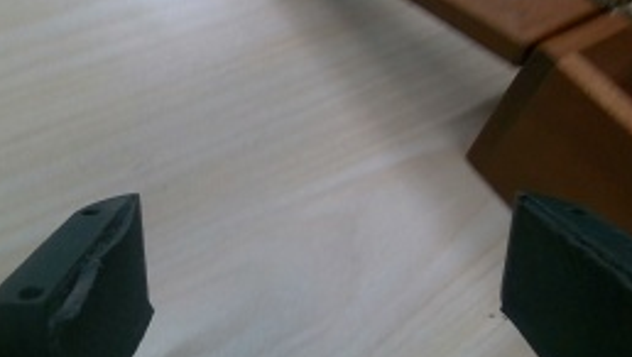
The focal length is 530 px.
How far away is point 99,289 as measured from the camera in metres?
0.07

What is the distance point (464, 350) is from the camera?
0.15 m

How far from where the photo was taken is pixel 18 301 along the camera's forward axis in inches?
2.32

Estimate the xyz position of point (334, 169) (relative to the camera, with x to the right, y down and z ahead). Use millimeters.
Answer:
(6, -3, 172)

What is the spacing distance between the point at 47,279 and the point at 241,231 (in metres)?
0.09

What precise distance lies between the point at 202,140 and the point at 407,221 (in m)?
0.07

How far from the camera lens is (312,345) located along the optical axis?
141 mm

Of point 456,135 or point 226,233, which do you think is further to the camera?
point 456,135

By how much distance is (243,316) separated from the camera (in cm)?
14.2

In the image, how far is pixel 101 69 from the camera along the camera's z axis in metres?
0.18

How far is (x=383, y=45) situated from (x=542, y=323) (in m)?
0.14

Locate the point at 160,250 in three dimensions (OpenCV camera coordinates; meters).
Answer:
(-0.045, 0.021, 0.148)

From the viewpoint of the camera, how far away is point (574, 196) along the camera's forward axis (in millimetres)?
149

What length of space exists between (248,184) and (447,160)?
2.63 inches

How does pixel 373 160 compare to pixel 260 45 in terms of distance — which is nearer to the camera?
pixel 373 160

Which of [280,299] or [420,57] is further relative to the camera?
[420,57]

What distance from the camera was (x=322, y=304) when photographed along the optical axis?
0.15 meters

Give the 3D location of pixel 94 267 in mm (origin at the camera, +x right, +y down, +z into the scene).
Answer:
(-31, 12, 70)

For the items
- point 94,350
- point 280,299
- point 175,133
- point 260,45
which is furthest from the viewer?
point 260,45

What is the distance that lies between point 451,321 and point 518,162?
0.05 m

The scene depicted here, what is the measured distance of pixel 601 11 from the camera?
0.501 ft

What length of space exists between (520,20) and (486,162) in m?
0.04

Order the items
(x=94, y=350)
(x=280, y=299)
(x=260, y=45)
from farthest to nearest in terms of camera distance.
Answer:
(x=260, y=45)
(x=280, y=299)
(x=94, y=350)
